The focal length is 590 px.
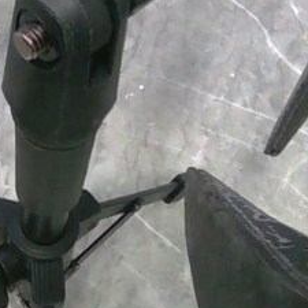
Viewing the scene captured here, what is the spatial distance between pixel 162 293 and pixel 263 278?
0.201 m

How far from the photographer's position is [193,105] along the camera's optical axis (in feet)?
1.112

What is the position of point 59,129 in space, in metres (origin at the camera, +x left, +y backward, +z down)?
(0.020, -0.124, -0.005)

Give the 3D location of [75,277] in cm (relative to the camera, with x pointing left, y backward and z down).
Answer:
(3.7, -27.8, 5.7)

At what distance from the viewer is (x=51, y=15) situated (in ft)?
0.329

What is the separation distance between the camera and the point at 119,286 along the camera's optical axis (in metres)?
0.281

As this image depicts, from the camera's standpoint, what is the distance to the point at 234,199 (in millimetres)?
120

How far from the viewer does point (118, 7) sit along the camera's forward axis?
0.346 feet

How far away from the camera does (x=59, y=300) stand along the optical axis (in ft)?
0.660

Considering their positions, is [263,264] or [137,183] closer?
[263,264]

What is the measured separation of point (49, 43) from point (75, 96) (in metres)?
0.014

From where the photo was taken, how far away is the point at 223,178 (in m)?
0.320

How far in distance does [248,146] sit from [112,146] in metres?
0.075

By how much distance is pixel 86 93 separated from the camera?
11.7 cm

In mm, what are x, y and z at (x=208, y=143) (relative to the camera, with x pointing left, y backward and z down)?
(-29, -329, -6)

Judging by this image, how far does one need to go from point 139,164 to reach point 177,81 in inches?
2.39

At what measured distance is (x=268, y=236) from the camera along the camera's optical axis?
0.103m

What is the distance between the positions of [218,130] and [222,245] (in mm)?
225

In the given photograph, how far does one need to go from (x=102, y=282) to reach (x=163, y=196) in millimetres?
51
